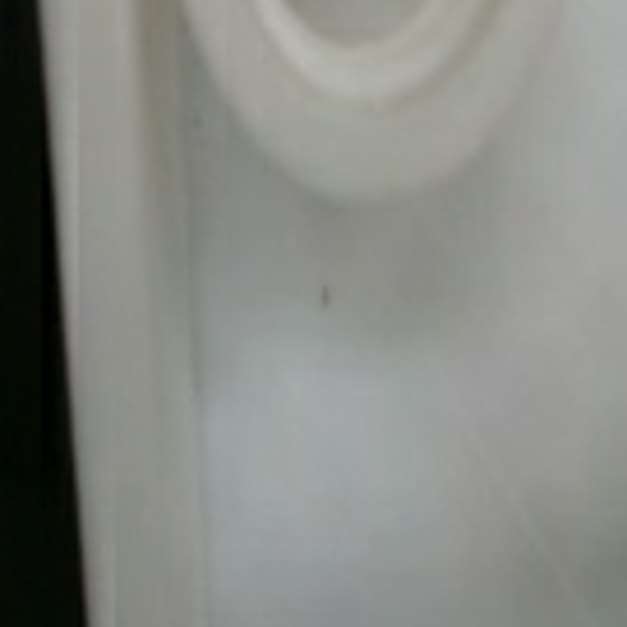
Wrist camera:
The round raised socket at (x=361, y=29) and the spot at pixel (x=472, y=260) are 20 millimetres apart.
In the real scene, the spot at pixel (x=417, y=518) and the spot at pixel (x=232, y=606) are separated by 24 millimetres, point to point.
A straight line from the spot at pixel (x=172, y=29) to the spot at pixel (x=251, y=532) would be 35 millimetres long.
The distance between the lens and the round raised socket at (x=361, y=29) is 81 millimetres.
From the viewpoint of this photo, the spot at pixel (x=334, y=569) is 90 millimetres away.
